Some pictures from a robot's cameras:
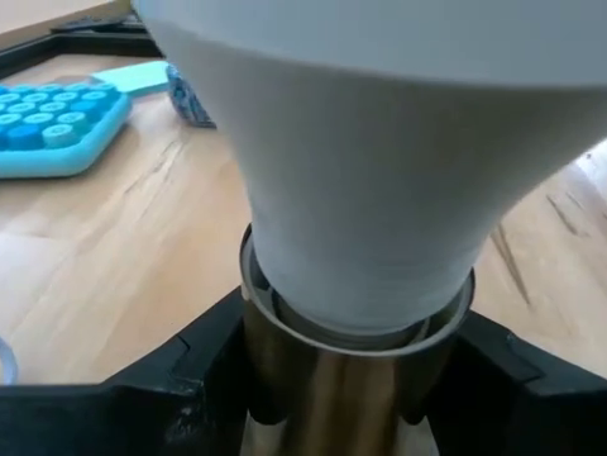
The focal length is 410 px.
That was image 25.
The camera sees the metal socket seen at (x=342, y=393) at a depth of 7.0 cm.
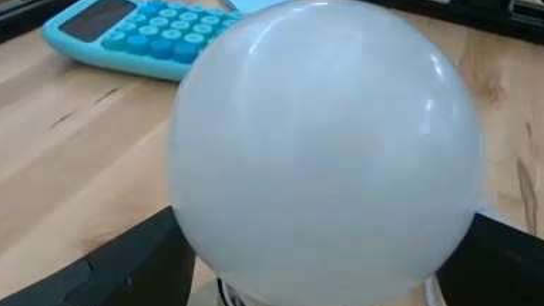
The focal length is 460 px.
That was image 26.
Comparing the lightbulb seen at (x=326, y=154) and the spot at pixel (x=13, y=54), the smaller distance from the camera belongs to the lightbulb seen at (x=326, y=154).
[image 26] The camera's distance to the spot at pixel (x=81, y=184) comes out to 26.8 cm.
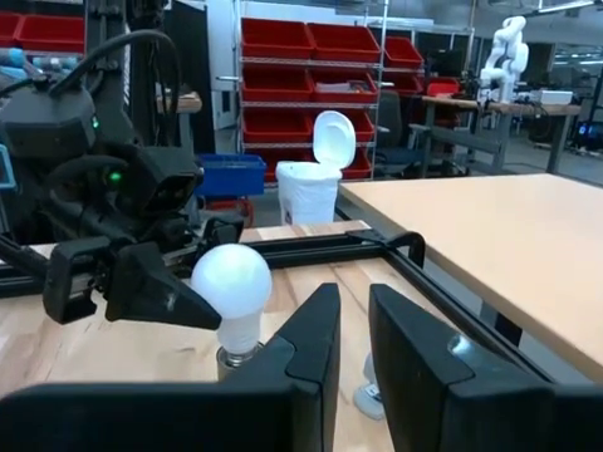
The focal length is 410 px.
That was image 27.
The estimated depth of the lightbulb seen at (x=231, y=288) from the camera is 29.1 cm.
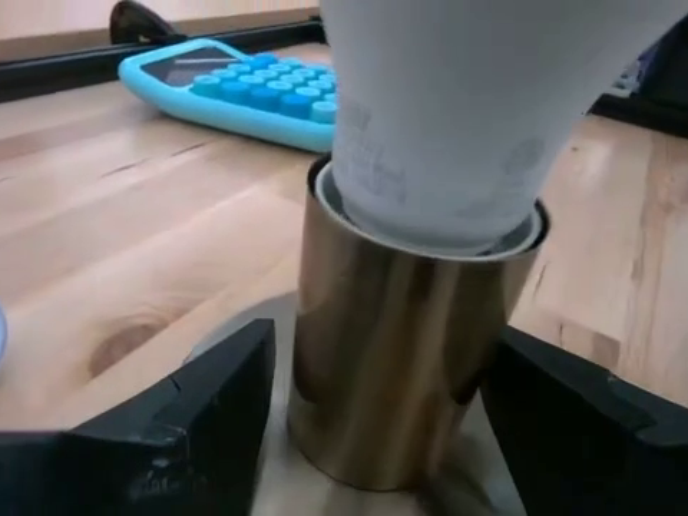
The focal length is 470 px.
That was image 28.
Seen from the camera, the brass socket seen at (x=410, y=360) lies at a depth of 8.2 cm.
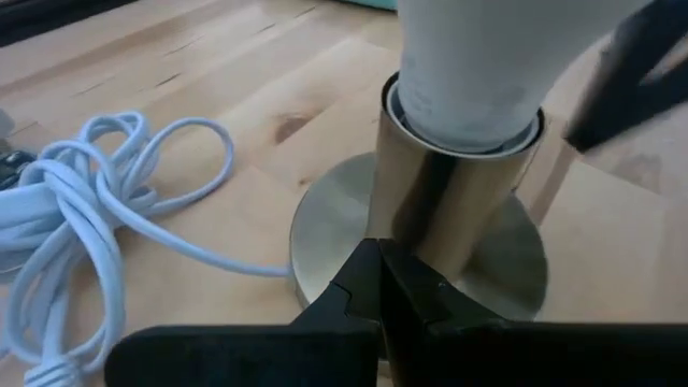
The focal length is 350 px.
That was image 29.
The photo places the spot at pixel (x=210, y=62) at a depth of 23.8 cm.
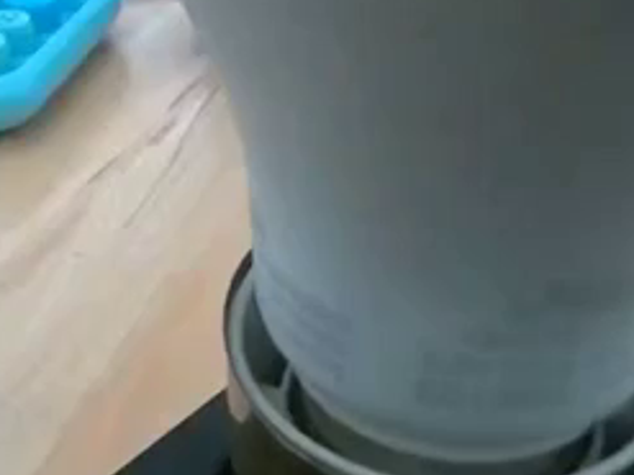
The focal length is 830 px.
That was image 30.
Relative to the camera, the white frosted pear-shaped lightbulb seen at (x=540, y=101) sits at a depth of 4.7 cm.
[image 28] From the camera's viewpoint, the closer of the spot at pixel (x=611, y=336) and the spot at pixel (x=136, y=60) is the spot at pixel (x=611, y=336).
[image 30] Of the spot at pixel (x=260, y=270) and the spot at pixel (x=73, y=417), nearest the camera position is the spot at pixel (x=260, y=270).
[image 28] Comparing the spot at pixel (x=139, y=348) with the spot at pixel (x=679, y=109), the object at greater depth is the spot at pixel (x=679, y=109).
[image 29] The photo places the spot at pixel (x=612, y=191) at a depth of 16.9 cm.
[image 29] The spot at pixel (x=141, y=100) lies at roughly 20.9 cm from the camera.
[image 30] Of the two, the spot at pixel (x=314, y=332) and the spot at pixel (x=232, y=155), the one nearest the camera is the spot at pixel (x=314, y=332).
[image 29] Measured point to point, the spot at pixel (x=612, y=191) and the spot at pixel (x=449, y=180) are 12.9 cm apart.
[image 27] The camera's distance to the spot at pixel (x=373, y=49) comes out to 312.6 cm.
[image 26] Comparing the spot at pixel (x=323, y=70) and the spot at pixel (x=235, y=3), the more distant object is the spot at pixel (x=235, y=3).
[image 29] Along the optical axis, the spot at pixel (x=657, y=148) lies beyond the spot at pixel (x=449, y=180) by 9.8 cm.
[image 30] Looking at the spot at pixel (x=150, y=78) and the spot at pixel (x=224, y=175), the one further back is the spot at pixel (x=150, y=78).
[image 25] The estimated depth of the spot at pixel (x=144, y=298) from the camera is 16.3 cm.
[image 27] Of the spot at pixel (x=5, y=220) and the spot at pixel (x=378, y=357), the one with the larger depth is the spot at pixel (x=5, y=220).
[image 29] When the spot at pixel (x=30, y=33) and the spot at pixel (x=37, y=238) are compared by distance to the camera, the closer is the spot at pixel (x=37, y=238).
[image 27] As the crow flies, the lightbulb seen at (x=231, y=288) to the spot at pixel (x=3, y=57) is 210.4 cm.
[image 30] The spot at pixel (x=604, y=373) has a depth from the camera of 6.5 cm.
